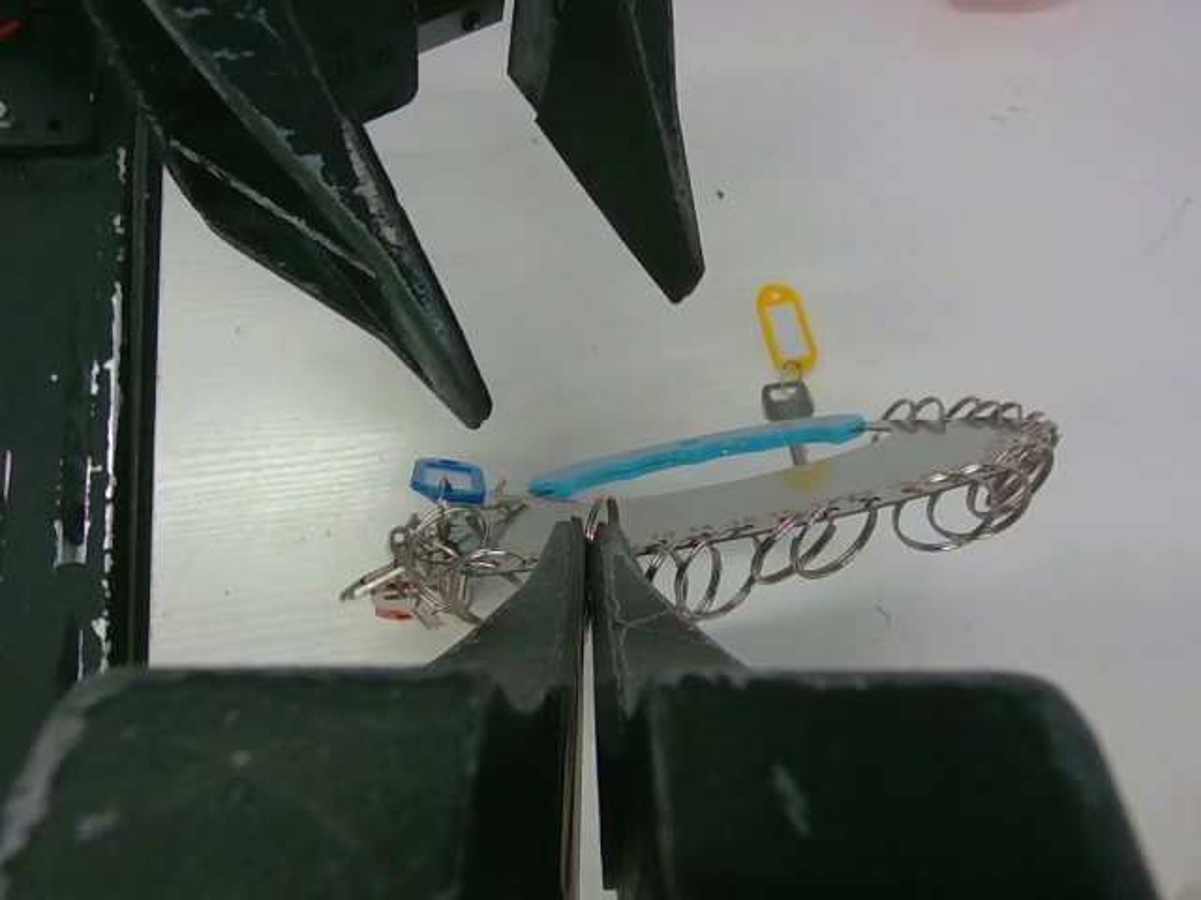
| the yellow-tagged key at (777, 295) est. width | 2.4 cm |
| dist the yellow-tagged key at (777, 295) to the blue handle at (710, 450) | 9.4 cm |
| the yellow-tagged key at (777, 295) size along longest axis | 4.7 cm |
